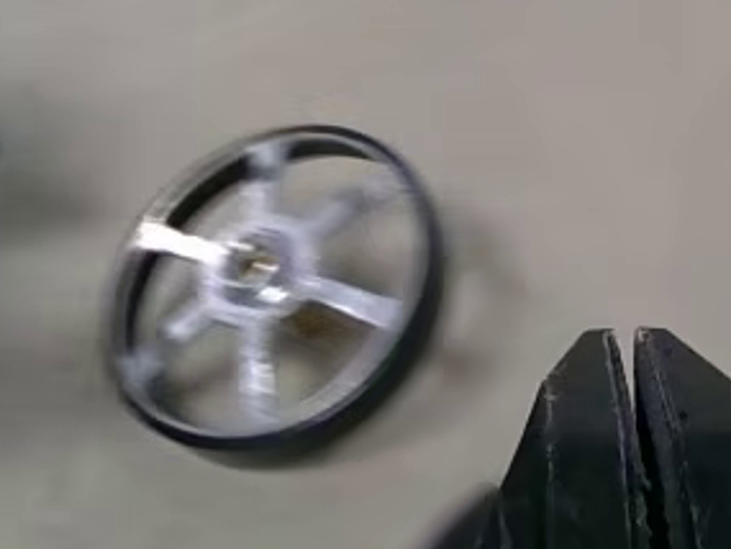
The spot at pixel (683, 486) and the spot at pixel (529, 342): which one is nearer to the camera?
The spot at pixel (683, 486) is closest.
Please report the distance between the lens and the spot at pixel (701, 498). Answer in millimeters. Roughly is fine.
71 millimetres or so.
which one is more distant the spot at pixel (468, 429) or the spot at pixel (34, 201)
The spot at pixel (34, 201) is deeper.
